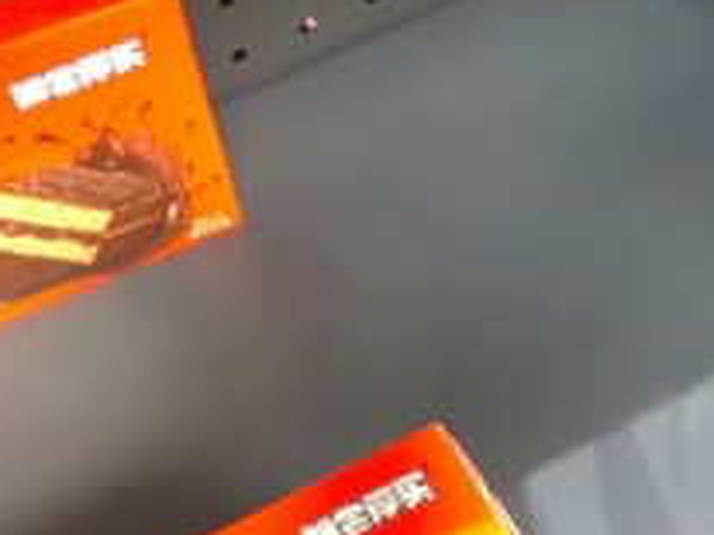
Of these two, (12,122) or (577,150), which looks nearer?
(12,122)

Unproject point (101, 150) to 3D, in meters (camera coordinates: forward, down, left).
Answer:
(0.305, -0.031, 0.068)

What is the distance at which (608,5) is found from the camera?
15.63 inches

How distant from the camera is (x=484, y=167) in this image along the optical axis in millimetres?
361

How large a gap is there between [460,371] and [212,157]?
9.3cm

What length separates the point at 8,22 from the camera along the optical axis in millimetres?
270

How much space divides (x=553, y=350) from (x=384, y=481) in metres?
0.14

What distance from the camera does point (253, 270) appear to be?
345 millimetres

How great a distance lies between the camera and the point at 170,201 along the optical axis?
0.33 m

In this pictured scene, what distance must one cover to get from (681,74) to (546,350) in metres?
0.12

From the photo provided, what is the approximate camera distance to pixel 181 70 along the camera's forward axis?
0.30 m

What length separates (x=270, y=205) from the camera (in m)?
0.36

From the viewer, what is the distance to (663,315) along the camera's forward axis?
0.33 m

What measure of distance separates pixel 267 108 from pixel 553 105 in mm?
93

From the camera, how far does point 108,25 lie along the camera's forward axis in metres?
0.28

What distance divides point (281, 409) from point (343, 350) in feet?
0.08

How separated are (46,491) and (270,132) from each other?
138 mm

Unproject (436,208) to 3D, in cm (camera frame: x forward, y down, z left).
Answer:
(35.4, -1.7, -2.5)

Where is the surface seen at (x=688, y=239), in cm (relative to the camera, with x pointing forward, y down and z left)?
(34.1, -0.8, -9.8)
